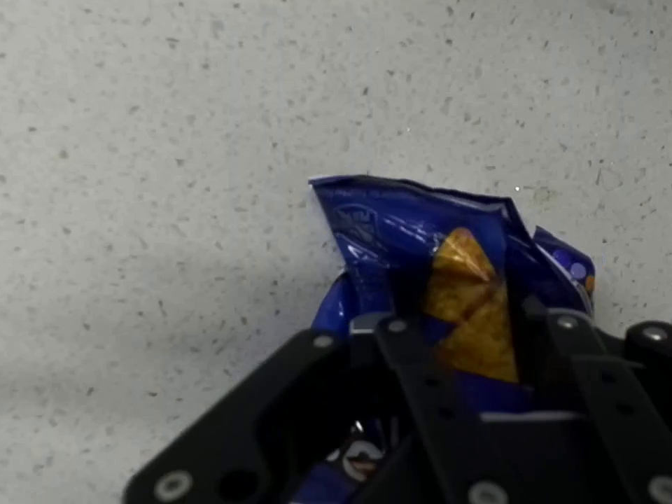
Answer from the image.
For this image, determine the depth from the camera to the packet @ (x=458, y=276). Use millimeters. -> 149 millimeters.
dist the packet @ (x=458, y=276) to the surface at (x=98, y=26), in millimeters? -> 131 millimeters.
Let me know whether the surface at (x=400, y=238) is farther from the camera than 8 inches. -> No.
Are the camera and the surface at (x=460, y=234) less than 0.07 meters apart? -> No.
